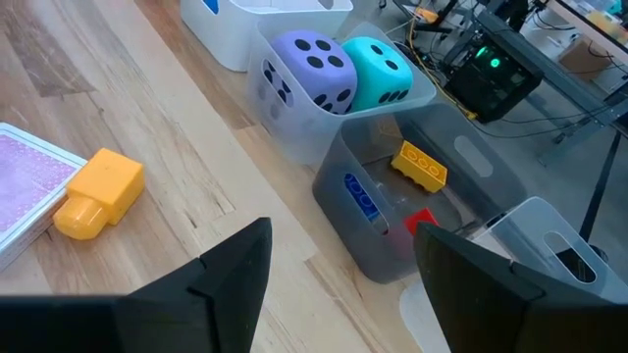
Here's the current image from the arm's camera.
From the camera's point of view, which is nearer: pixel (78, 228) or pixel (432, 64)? pixel (78, 228)
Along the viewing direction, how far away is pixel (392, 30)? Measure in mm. 2949
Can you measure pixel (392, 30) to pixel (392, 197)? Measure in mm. 3005
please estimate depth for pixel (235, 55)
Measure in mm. 363
